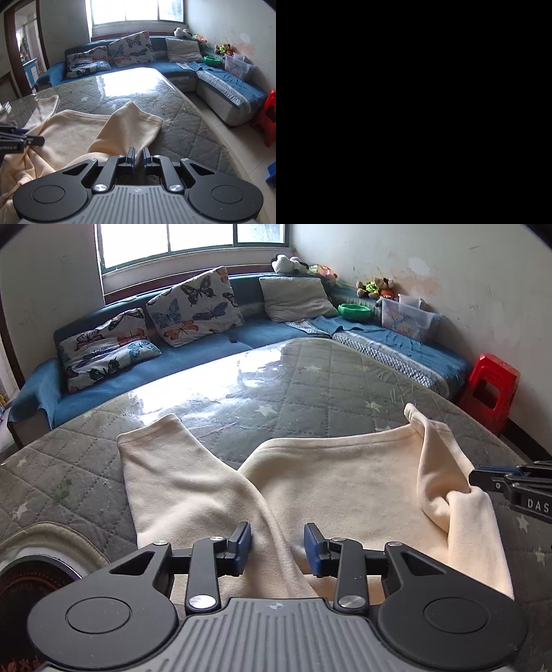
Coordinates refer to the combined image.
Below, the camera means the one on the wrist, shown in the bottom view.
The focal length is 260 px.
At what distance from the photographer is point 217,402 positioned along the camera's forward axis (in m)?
0.310

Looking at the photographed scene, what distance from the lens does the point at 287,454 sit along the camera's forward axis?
22.4 cm

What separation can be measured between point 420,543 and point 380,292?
7.426 feet

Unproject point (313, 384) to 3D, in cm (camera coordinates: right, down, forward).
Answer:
(4.9, -11.5, 34.2)

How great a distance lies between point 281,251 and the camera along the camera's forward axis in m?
2.162

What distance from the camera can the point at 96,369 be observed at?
108.3 cm

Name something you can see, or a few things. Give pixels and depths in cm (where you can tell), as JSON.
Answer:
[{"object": "grey quilted table", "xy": [310, 386], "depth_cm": 33.6}, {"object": "green bowl", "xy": [355, 310], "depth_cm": 165.0}, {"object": "red stool", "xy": [490, 390], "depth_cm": 116.5}, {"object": "blue corner sofa", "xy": [207, 352], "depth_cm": 127.8}, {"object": "cream sweater", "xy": [345, 486], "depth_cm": 21.0}, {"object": "clear plastic bin", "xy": [409, 317]}]

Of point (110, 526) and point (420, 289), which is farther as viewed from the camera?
point (420, 289)

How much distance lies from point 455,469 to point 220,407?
0.876 feet

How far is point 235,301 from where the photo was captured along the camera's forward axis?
5.119ft

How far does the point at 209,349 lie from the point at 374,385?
1212 millimetres

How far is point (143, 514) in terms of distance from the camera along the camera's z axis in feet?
0.611

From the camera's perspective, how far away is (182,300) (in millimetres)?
1350

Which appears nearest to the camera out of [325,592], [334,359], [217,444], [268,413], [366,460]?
[325,592]

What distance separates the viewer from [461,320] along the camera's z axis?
1298mm

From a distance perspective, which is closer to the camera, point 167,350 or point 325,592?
point 325,592

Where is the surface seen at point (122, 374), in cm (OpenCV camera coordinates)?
(-83.5, -50.2, 113.5)

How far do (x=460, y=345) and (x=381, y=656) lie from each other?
215.4 cm
